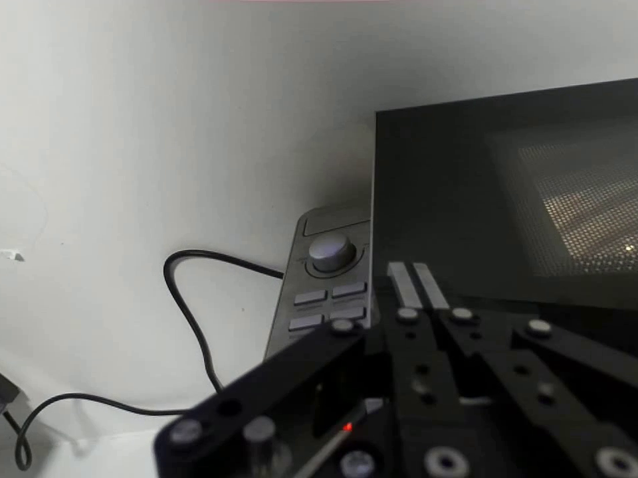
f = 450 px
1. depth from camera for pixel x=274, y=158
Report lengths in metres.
It's roughly 0.380 m from the lens.
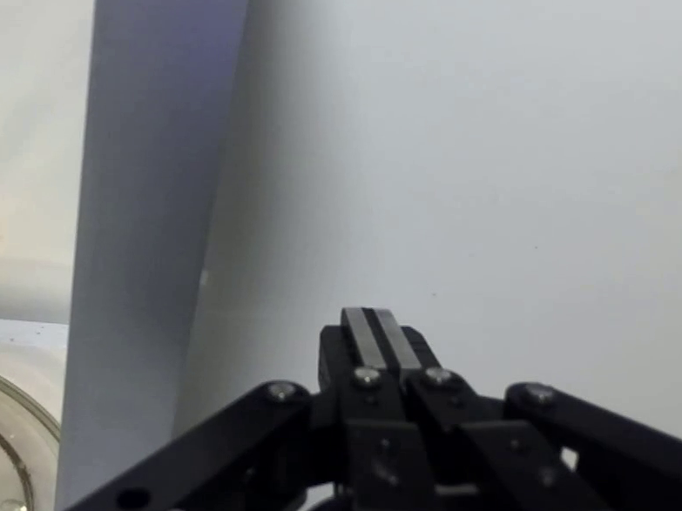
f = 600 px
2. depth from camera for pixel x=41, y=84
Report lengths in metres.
It's roughly 0.330 m from the lens.
